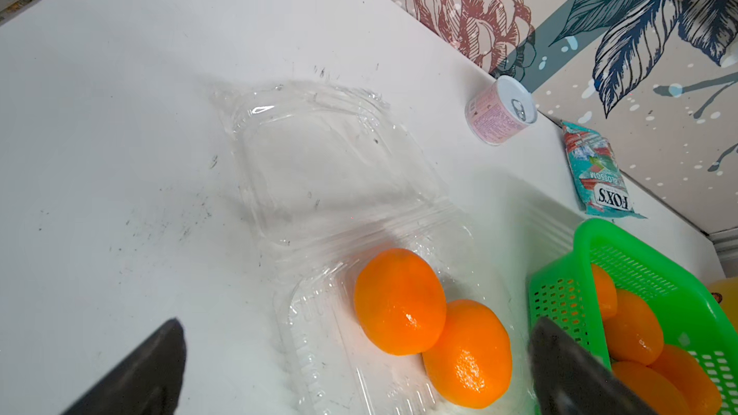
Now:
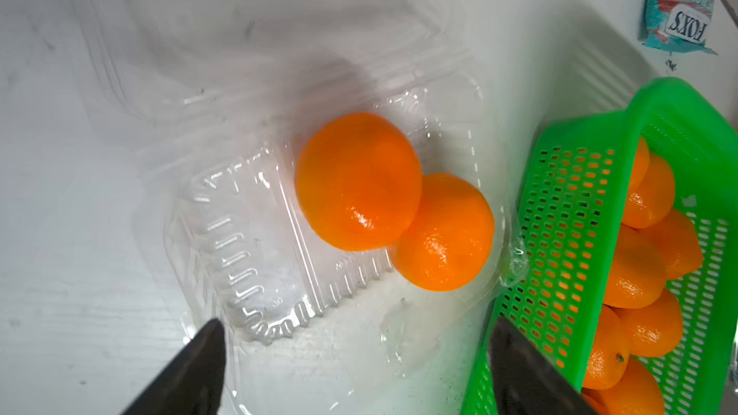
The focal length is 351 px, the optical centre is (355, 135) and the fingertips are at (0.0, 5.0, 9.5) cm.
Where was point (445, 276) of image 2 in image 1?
[479, 383]
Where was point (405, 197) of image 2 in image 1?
[435, 303]
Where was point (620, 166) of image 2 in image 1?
[582, 279]
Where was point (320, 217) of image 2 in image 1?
[377, 319]
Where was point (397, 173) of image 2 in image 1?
[426, 284]
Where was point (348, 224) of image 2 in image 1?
[396, 320]
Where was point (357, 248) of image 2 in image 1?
[404, 352]
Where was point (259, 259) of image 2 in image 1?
[326, 382]
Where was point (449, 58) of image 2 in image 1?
[444, 213]
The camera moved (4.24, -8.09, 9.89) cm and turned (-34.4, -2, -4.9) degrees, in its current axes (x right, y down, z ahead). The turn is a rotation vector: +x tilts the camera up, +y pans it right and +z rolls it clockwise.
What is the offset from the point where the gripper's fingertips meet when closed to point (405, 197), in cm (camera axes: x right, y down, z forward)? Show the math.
Match in image 1: (435, 303)
Lens distortion: small, but non-square pixels can throw off triangulation
Depth ~ 19.2 cm
Right of the camera ~ 2.7 cm
Down from the camera ~ 3.2 cm
From the fingertips = (right, down, depth) - fingertips = (2.7, 3.2, 19.2) - (0.0, 5.0, 9.5) = (2.7, -1.8, 9.7) cm
Would the fingertips close on that exact spot? no
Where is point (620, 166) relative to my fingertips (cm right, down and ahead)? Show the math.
Match in image 1: (582, 279)
Lens distortion: small, but non-square pixels can throw off triangulation
Depth ~ 23.5 cm
Right of the camera ~ 17.8 cm
Down from the camera ~ 1.9 cm
From the fingertips = (right, down, depth) - fingertips = (17.8, 1.9, 23.5) - (0.0, 5.0, 9.5) = (17.8, -3.1, 14.0) cm
Would the fingertips close on that exact spot? no
